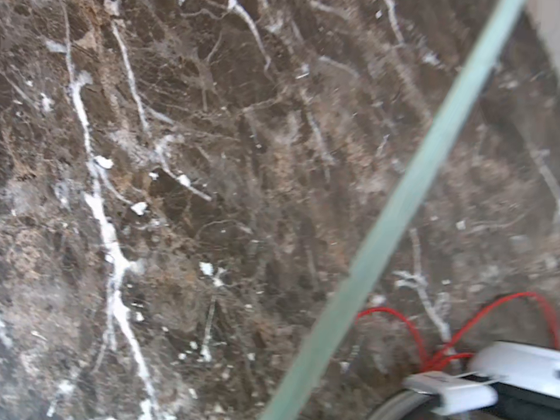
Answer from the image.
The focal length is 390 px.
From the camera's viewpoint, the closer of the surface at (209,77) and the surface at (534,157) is the surface at (209,77).
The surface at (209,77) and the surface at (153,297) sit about 17.0 centimeters from each other.
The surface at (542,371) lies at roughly 29.3 centimeters from the camera.
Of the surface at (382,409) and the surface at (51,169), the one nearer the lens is the surface at (51,169).
